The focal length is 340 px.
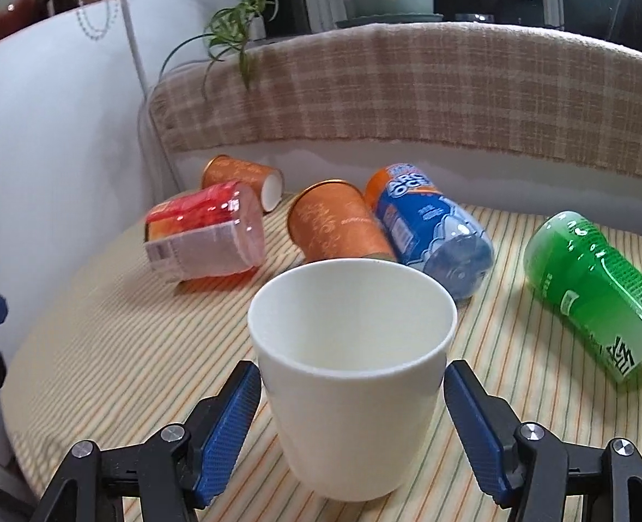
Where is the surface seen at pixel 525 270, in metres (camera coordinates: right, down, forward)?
(0.145, 0.006, 0.208)

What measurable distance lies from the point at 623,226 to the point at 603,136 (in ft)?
0.353

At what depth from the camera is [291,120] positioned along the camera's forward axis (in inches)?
15.38

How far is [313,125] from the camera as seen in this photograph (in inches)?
14.92

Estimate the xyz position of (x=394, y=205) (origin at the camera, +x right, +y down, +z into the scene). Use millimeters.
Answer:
(55, -42, 246)

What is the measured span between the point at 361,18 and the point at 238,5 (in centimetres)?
15.0

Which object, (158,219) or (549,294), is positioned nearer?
(549,294)

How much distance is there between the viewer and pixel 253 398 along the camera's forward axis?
10.4 cm

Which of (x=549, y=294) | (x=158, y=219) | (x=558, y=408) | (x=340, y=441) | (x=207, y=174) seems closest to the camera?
(x=340, y=441)

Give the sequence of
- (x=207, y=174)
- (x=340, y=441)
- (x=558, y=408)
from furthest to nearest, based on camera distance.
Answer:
(x=207, y=174), (x=558, y=408), (x=340, y=441)

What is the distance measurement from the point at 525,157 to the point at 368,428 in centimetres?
31.0

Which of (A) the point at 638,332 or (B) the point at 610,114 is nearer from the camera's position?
(A) the point at 638,332

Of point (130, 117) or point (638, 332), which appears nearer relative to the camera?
point (638, 332)

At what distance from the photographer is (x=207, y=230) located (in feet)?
0.847

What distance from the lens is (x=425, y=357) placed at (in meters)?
0.089

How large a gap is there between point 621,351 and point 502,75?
0.831 feet

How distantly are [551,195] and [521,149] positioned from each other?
0.200ft

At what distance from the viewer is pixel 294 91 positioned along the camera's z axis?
1.188 feet

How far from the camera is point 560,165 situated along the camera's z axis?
264 millimetres

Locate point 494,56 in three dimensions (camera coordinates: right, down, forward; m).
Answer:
(0.152, -0.192, 0.236)

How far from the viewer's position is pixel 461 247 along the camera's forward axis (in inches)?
7.72

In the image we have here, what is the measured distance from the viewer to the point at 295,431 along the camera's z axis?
105 millimetres

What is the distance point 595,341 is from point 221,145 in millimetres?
502
